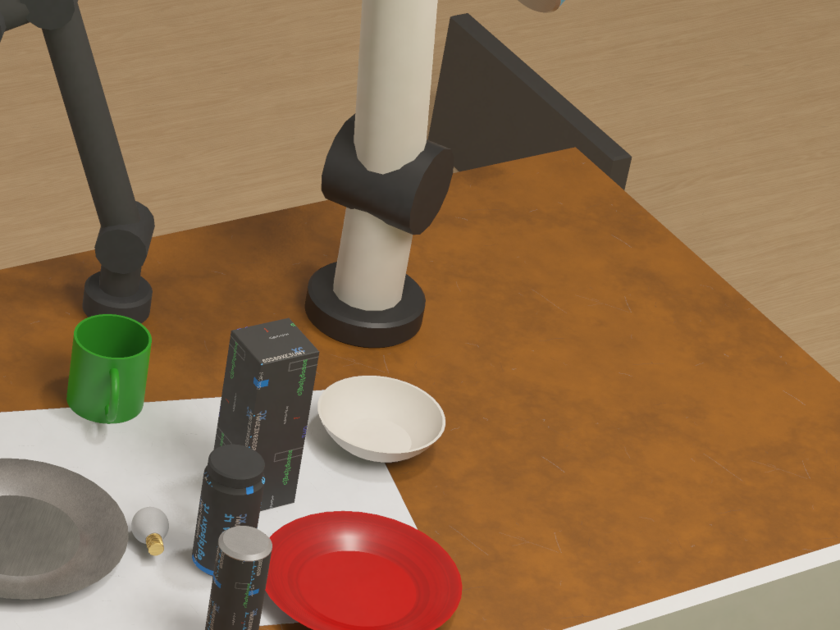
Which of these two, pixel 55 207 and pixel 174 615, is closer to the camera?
pixel 174 615

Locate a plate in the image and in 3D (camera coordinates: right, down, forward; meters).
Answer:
(361,573), at (-0.061, 0.268, 3.267)

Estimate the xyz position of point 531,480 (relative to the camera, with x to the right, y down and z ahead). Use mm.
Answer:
(122, 181, 3454)

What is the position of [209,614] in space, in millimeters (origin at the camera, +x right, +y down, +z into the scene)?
(-208, 295, 3114)

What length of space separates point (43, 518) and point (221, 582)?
10.71 inches

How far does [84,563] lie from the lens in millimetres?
3203

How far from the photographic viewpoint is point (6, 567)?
3188mm

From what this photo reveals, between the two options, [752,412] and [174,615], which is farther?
[752,412]

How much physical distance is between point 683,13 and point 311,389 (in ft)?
8.831

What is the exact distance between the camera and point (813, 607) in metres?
3.089

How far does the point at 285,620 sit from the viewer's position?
3.193 m

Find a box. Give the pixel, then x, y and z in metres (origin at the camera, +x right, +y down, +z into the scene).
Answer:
[269, 401], at (-0.155, 0.089, 3.246)

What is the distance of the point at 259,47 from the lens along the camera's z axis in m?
5.471

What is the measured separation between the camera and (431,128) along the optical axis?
17.288 feet

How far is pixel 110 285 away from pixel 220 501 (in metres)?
0.465

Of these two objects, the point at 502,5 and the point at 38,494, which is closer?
the point at 38,494

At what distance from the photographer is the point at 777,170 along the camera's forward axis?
17.704 ft

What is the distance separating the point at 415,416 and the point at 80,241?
59.33 inches

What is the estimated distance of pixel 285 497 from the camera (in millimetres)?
3341
